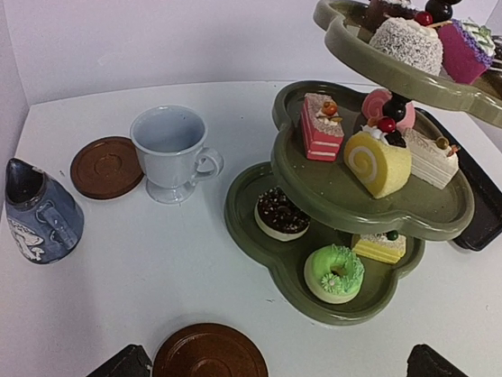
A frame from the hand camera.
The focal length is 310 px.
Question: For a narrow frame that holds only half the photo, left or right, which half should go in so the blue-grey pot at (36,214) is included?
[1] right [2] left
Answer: 2

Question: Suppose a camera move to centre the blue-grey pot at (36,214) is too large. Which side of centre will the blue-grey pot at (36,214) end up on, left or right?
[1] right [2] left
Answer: 1

